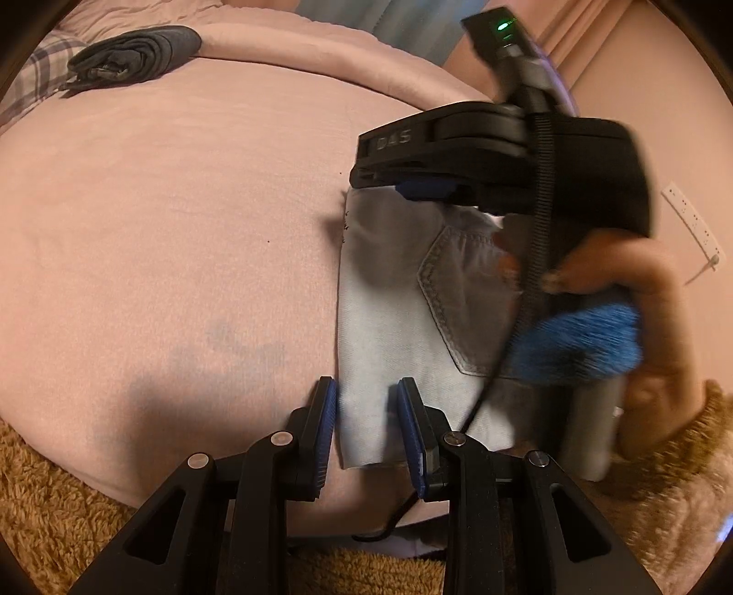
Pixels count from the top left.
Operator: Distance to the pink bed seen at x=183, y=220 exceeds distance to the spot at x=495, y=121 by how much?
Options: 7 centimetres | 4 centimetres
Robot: 7 centimetres
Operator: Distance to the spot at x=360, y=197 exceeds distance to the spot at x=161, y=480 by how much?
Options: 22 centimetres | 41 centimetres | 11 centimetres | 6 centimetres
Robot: 11 centimetres
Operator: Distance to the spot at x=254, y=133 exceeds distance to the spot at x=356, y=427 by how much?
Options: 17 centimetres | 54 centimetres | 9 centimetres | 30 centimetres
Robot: 9 centimetres
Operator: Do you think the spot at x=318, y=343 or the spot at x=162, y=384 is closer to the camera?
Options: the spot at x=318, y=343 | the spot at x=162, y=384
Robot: the spot at x=162, y=384
